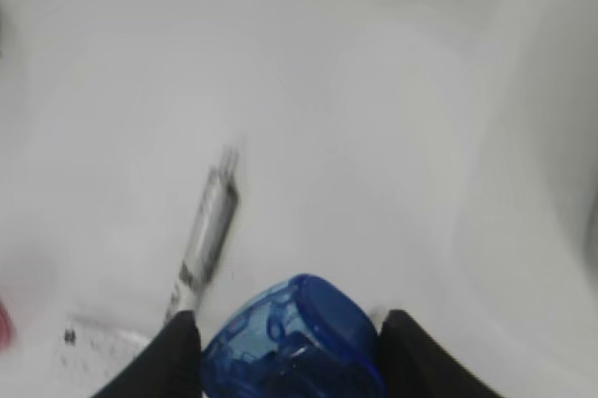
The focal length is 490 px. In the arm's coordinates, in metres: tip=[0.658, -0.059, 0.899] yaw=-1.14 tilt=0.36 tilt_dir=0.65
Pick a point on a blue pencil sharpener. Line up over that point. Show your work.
Blue pencil sharpener: pixel (294, 360)
Spot straight below the gripper: (288, 324)
Gap right in the picture ≈ 0.002 m
Gap up in the picture ≈ -0.002 m
Picture right, in the arm's axes = (cos(yaw), sin(yaw)) = (cos(-1.14), sin(-1.14)) = (0.418, -0.909)
Picture up, in the arm's axes = (-sin(yaw), cos(yaw)) = (0.909, 0.418)
Move = gap right × picture right + gap up × picture up = 0.002 × (0.418, -0.909) + (-0.002) × (0.909, 0.418) = (-0.001, -0.003) m
Target = tip + move = (0.658, -0.059) + (-0.001, -0.003) = (0.657, -0.062) m
Length of the move = √((-0.001)² + (-0.003)²) = 0.003 m
Lined up before moving (within 0.02 m)? 0.003 < 0.02, so yes
